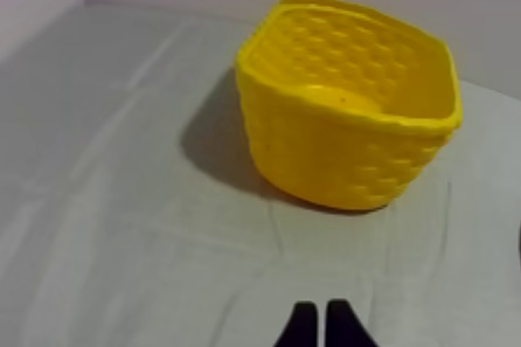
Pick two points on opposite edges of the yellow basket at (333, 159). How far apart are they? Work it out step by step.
True size ≈ 17.6 cm
Edges: (235, 60), (440, 149)
Size in pixels = √((440 − 235)² + (149 − 60)²) = 223 px
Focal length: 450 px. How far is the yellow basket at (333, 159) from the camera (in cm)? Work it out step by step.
Distance = focal length × true size ÷ size in pixels = 450 × 17.6 ÷ 223 = 35.5 cm
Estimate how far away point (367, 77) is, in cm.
52.2
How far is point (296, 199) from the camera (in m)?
0.404
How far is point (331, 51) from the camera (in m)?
0.508
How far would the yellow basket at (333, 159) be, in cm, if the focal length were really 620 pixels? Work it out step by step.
Distance = focal length × true size ÷ size in pixels = 620 × 17.6 ÷ 223 = 48.9 cm
